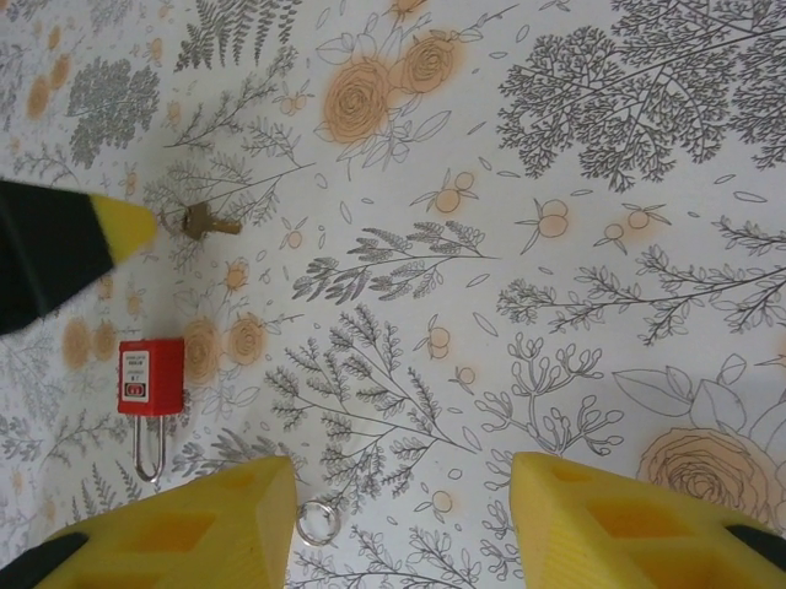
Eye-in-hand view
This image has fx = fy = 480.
Moving sideways at a steady speed, the key at (x=198, y=221) would exit the picture quickest by heading which way, right or left?
Left.

Left or right: which direction should I push the key at (x=198, y=221) to close its gap with the photo's centre line?
Right.

